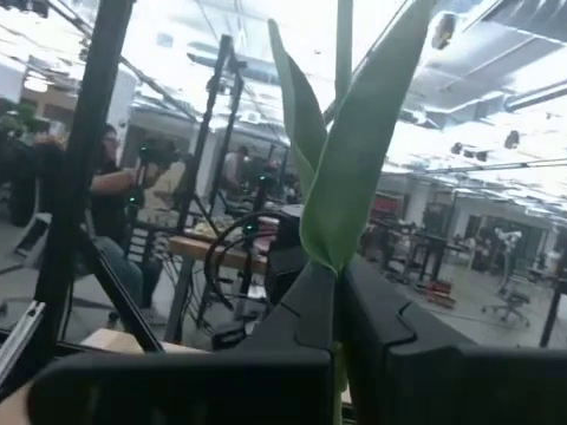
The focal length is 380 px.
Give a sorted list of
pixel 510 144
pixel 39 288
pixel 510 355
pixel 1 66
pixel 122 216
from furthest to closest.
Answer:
pixel 510 144 → pixel 1 66 → pixel 122 216 → pixel 39 288 → pixel 510 355

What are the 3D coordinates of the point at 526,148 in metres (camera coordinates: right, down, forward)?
(2.782, -0.737, 4.249)

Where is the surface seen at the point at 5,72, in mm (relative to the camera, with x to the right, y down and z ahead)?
(-2715, -1369, 3822)

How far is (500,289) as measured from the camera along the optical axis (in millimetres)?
4173

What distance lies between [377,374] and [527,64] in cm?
447.8

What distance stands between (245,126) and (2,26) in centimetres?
254.0

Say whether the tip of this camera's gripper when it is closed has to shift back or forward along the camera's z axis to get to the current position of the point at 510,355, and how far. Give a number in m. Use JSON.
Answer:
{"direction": "back", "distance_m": 0.074}

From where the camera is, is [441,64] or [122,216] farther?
[441,64]

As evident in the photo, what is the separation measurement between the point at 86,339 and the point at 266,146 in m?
3.202

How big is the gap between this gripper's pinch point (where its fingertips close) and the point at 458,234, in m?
4.949

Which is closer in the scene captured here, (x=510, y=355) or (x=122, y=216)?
(x=510, y=355)

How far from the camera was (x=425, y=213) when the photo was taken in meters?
4.734

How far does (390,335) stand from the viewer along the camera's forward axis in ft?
0.207

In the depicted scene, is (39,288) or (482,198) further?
(482,198)

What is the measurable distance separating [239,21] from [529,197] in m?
3.678

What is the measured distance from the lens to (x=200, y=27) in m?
3.951

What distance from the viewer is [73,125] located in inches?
22.55

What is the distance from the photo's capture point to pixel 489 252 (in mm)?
4346

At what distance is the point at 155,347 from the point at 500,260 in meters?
4.527

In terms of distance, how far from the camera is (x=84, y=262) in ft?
1.963

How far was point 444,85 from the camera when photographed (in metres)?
4.564

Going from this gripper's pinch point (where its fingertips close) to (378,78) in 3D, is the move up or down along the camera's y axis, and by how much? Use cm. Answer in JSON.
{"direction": "up", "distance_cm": 5.3}

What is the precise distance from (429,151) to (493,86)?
3.269ft

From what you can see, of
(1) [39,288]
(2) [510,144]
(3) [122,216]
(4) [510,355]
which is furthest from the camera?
(2) [510,144]

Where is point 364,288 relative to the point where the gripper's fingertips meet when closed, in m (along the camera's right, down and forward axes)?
(0.002, -0.002, -0.028)

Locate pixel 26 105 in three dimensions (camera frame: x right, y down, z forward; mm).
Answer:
(-2582, -1077, 3931)

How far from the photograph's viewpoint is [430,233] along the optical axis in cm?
471.3
